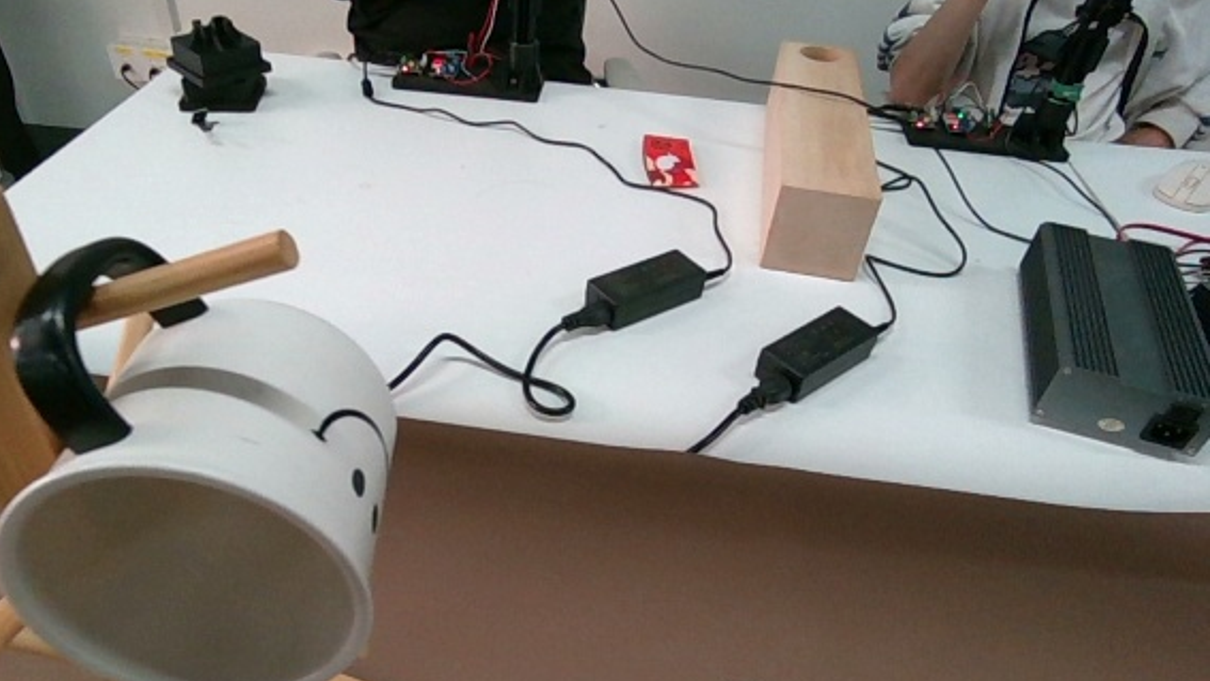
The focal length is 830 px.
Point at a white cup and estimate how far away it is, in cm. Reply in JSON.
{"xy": [193, 556], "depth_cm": 23.8}
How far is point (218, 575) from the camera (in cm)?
23.9
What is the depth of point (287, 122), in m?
1.013
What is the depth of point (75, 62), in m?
2.189
